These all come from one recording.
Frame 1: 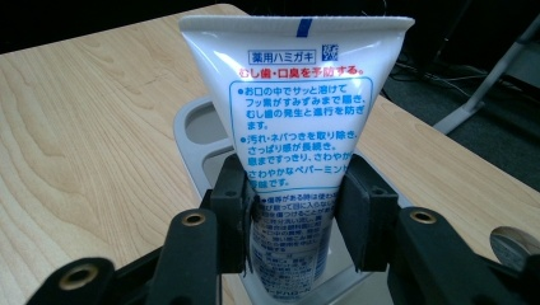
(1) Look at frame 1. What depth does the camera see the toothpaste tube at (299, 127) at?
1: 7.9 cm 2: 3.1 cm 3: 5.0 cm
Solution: 1
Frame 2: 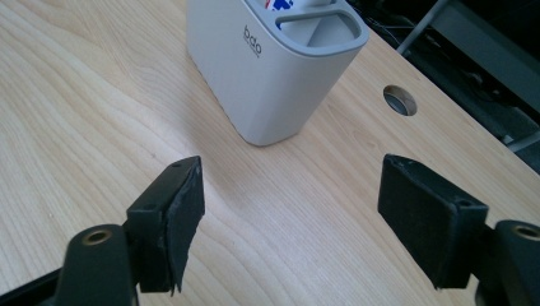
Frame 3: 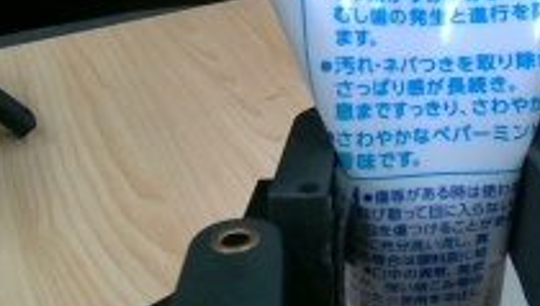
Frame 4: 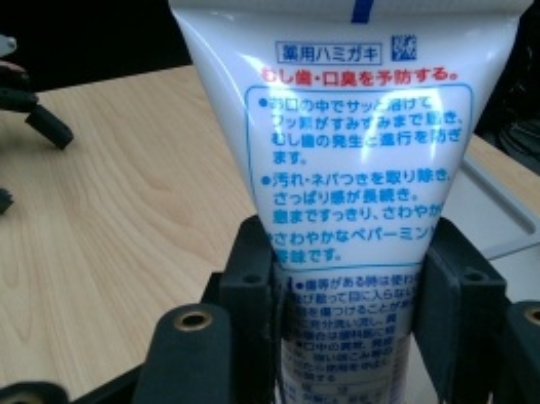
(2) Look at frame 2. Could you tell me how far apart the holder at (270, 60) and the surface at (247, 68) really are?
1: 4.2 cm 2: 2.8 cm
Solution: 2
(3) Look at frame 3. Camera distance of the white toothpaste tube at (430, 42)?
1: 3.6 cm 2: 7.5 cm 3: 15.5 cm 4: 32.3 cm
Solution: 2
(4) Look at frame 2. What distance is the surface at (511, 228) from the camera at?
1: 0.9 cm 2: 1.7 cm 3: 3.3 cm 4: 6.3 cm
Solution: 4
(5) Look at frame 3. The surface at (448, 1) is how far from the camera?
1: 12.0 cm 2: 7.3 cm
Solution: 2
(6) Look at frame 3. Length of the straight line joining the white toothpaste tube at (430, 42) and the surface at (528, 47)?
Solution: 1.4 cm
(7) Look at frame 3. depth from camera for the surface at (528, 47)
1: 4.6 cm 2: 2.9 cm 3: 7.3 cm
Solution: 3
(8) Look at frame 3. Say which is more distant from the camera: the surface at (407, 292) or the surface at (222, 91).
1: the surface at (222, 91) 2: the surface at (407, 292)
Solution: 1
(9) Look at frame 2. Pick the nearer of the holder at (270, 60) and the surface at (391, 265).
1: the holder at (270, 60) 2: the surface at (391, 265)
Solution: 1
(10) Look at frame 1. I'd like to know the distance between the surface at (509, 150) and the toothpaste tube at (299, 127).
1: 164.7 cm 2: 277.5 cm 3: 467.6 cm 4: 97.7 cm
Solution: 1
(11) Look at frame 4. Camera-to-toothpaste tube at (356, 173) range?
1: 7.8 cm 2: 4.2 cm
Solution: 1
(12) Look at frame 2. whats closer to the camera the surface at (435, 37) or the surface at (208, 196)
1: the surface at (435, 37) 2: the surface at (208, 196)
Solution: 2
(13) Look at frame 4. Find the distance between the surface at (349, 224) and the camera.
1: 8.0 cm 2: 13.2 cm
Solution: 1
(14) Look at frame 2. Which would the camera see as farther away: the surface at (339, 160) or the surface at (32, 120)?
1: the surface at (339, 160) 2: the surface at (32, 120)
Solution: 1
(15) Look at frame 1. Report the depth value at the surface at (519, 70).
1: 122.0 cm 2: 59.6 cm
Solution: 1
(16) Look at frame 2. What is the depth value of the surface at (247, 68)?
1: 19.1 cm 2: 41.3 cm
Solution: 1
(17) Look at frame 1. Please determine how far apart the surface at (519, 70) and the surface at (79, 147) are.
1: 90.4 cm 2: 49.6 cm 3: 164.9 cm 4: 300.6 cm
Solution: 3
